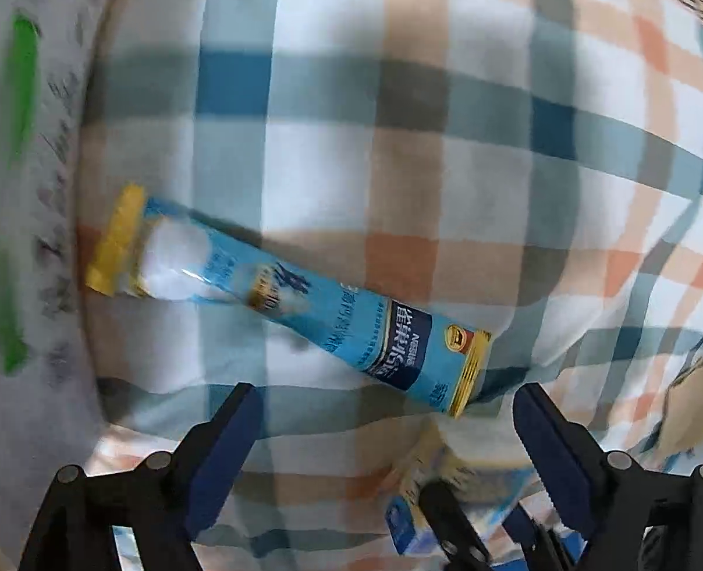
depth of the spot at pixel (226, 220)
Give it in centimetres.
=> Maybe 13.1 cm.
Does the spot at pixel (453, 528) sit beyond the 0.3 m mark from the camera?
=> no
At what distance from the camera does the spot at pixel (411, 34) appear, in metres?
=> About 0.116 m.
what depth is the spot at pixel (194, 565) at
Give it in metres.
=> 0.043 m from the camera.
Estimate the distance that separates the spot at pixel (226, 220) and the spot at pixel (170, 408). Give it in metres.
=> Around 0.092 m, point to point.
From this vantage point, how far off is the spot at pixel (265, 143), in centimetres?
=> Estimated at 12.5 cm.
